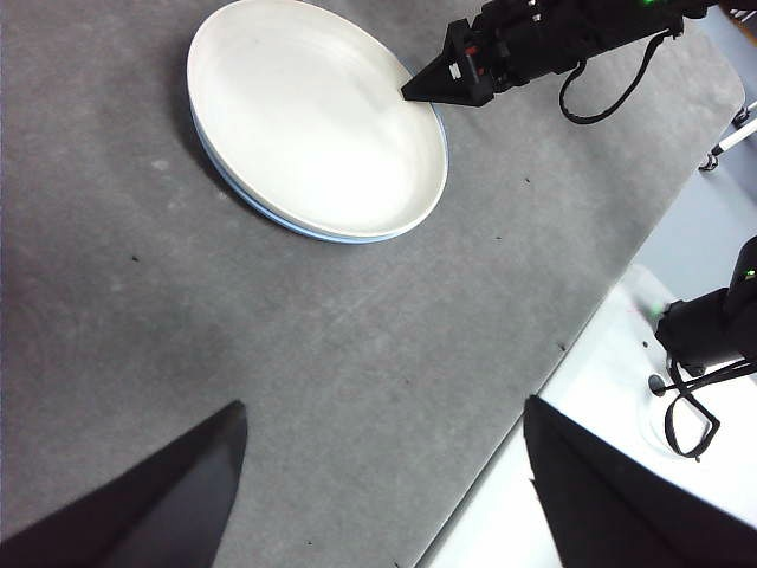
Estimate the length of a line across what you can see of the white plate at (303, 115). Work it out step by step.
True size ≈ 20.4 cm
Edge pixels: (192, 41), (434, 202)
Size in the image = √((434 - 192)² + (202 - 41)²) = 291 px
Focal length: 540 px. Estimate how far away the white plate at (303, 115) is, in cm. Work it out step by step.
Depth = focal length × true size / size in the image = 540 × 20.4 / 291 = 37.9 cm
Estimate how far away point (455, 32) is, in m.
0.42
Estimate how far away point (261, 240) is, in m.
0.37
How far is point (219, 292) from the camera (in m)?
0.34
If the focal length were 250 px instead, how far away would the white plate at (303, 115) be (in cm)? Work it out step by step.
Depth = focal length × true size / size in the image = 250 × 20.4 / 291 = 17.5 cm
